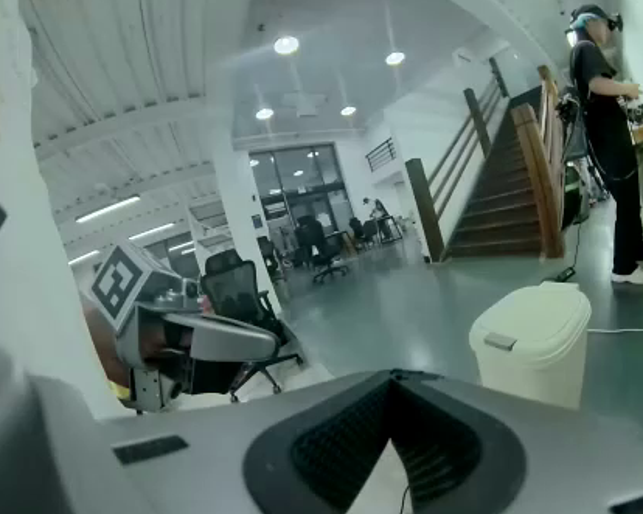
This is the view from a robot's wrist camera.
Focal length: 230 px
Operator: What distance is there between pixel (x=426, y=289) and pixel (x=556, y=211)? (Unit: meters) Number only.
Robot: 1.33
Operator: From where this photo was taken, how far away is pixel (x=466, y=112)? (Unit: meters) Number only.
Robot: 3.16
Operator: Can you tell me which is farther away, pixel (x=576, y=253) or pixel (x=244, y=295)?
Robot: pixel (x=244, y=295)
Operator: camera to pixel (x=426, y=289) distance pls
(Unit: meters) Number only.
Robot: 1.97
Operator: Which one is deeper in the image, pixel (x=308, y=197) or pixel (x=563, y=277)?
Robot: pixel (x=308, y=197)
Operator: Estimate how far from the lens pixel (x=556, y=211) is. (Unit: meters) Number only.
Robot: 1.22
Operator: Kindly provide the distance between pixel (x=563, y=277) and pixel (x=244, y=295). (Unit: meters) Number only.
Robot: 2.58
